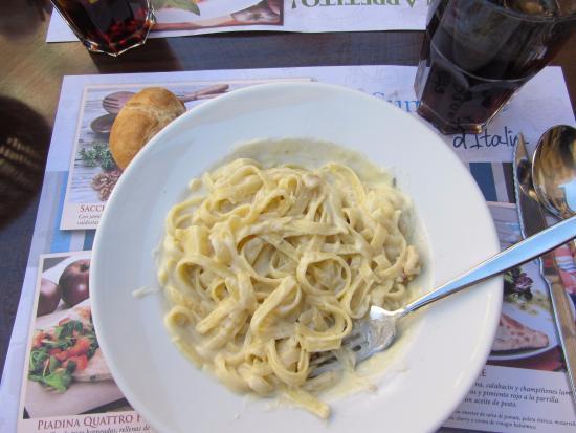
In this image, the depth of the fettuccine pasta is roughly 0.405m.
The camera's distance to point (x=168, y=106) comes out to 0.467m.
The vector from point (x=396, y=29) to the fettuccine pasta near (x=280, y=272) has a length of 0.246m.
Between point (x=495, y=280) and point (x=471, y=57), the one lying at greater depth is point (x=471, y=57).
Going straight from point (x=168, y=106) to point (x=471, y=57) covers 0.217m.
The estimated depth of point (x=396, y=29) from the camera is 0.528m.
